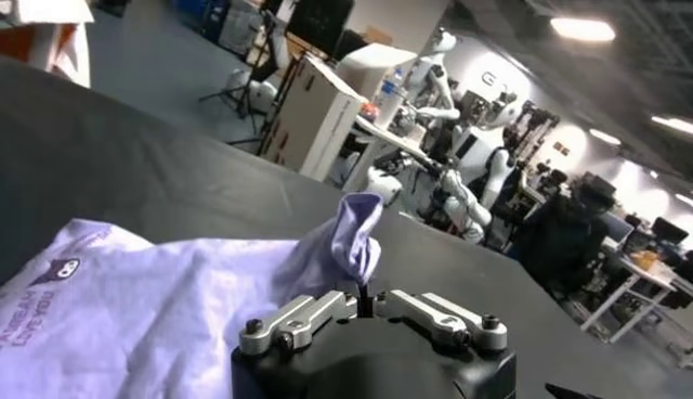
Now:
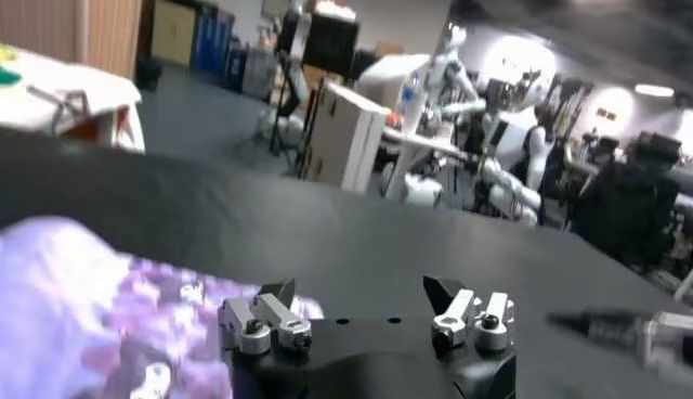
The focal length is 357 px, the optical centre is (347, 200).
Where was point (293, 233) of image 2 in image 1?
[237, 209]
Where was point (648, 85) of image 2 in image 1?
[601, 131]
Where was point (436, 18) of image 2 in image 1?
[429, 19]
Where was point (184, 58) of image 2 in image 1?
out of view
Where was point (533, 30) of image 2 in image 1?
[515, 54]
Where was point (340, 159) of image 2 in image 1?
[306, 138]
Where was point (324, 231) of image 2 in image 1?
[271, 212]
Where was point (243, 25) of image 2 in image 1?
out of view
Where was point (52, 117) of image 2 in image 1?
out of view
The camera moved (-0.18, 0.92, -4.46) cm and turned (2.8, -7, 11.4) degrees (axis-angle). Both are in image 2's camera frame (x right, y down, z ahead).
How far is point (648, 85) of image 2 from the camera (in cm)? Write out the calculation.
Match in image 1: (601, 131)
Lens distortion: small
With the camera's turn undone = (601, 131) rotated by (-2.8, 7, -11.4) degrees = (650, 85)
Shift in x = 650 - 648 = 2 px, too small to triangulate
Depth ≈ 499.0 cm
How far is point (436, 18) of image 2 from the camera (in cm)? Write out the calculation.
Match in image 1: (429, 19)
Lens distortion: small
With the camera's turn undone = (429, 19) rotated by (-2.8, 7, -11.4) degrees = (437, 18)
Shift in x = 437 - 436 = 1 px, too small to triangulate
Depth ≈ 586.8 cm
